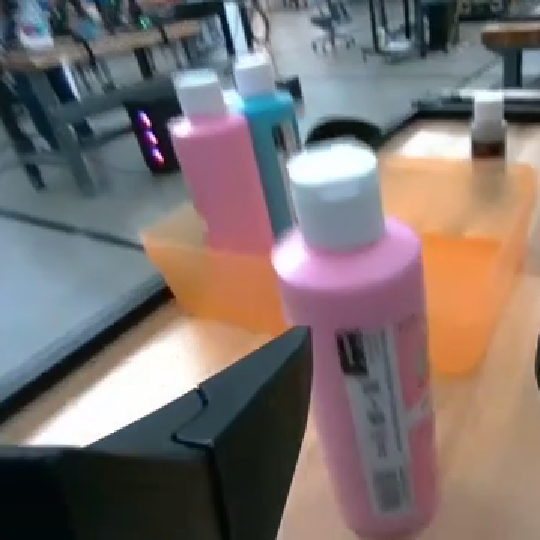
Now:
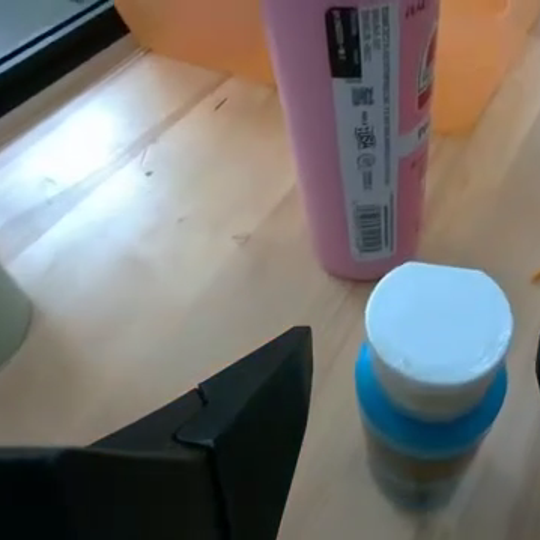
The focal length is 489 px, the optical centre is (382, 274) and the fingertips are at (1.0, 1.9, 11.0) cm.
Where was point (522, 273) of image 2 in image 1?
out of view
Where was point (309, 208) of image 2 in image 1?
[331, 476]
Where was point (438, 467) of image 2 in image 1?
out of view
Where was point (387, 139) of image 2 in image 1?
[394, 415]
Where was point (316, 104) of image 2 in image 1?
[332, 395]
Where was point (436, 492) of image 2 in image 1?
out of view
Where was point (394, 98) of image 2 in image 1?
[397, 385]
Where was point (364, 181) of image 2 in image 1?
[379, 450]
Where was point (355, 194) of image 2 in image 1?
[372, 462]
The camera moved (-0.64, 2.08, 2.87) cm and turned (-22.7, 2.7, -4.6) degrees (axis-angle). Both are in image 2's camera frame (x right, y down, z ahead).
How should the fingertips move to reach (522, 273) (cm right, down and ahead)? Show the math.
Match in image 1: out of view, so can't triangulate
Depth by eye: about 21.2 cm
Right of the camera = (x - centre x) * depth / focal length = (522 - 382) * 21.2 / 489 = 6.1 cm
Down from the camera = (y - centre y) * depth / focal length = (273 - 274) * 21.2 / 489 = 0.0 cm
Offset = (right, down, depth) - fingertips = (6.1, 0.0, 21.2) - (1.0, 1.9, 11.0) = (5.1, -1.9, 10.2) cm
Between the fingers? no
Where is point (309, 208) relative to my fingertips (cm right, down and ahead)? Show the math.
Match in image 1: (331, 476)
Lens distortion: small
Without the rotation = (331, 476) rotated by (22.7, -2.7, 4.6) degrees = (305, 267)
Parallax in y = 267 - 208 = 59 px
Pixels from centre = 267 - 274 = -7 px
Depth = (focal length * move down - pixels from centre * move ahead) / parallax = (489 * 2.08 - (-7) * 2.87) / 59 = (1017.12 - (-20.09)) / 59 = 1037.21 / 59 = 17.6 cm
Right of the camera = (x - centre x) * depth / focal length = (309 - 382) * 17.6 / 489 = -2.6 cm
Down from the camera = (y - centre y) * depth / focal length = (208 - 274) * 17.6 / 489 = -2.4 cm
Offset = (right, down, depth) - fingertips = (-2.6, -2.4, 17.6) - (1.0, 1.9, 11.0) = (-3.6, -4.3, 6.6) cm
Between the fingers? no
